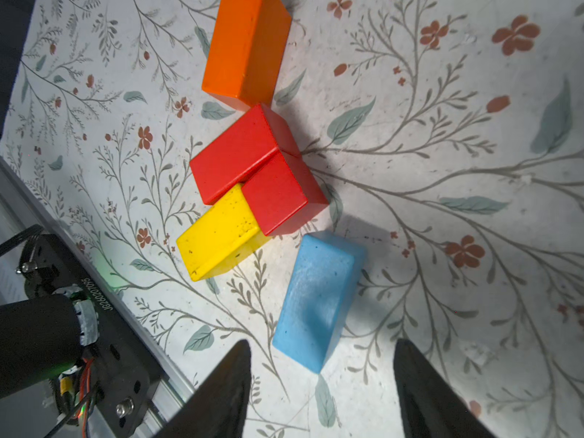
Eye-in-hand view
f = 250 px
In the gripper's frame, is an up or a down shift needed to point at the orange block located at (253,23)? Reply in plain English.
In the gripper frame, the vertical direction toward the orange block located at (253,23) is up.

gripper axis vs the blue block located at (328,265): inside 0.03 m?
Yes

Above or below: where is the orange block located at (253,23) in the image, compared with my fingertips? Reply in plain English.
In the image, the orange block located at (253,23) is above the fingertips.

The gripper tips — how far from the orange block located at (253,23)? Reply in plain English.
Close to 0.155 m.

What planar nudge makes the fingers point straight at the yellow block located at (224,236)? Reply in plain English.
0.058 m to the left and 0.017 m up, roughly.

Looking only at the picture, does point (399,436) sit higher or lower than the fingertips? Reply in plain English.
Point (399,436) is lower in the picture.

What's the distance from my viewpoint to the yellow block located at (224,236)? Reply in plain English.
Around 0.137 m.

